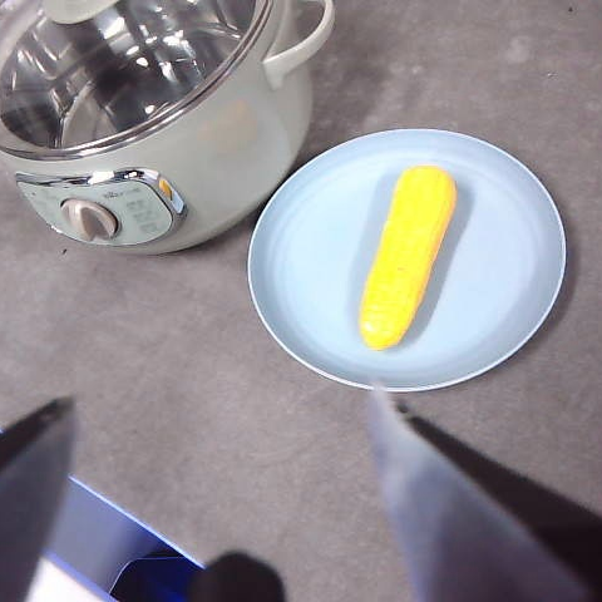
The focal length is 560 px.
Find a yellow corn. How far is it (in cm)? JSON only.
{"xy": [424, 197], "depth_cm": 36.7}
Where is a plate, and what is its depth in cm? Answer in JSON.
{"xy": [499, 266], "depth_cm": 36.7}
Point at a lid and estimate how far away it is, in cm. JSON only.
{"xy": [54, 90], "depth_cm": 46.9}
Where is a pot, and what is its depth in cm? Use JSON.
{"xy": [146, 122], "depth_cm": 33.4}
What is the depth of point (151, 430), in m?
0.394
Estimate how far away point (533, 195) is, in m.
0.368
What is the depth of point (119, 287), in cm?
46.0
